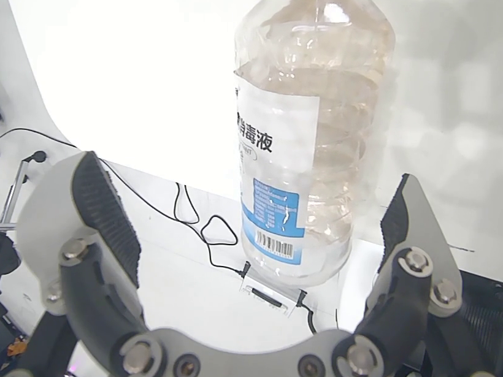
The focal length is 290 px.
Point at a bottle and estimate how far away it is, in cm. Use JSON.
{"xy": [313, 50], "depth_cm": 9.6}
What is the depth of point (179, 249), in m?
1.418
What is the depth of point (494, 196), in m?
0.154
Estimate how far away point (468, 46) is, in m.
0.127
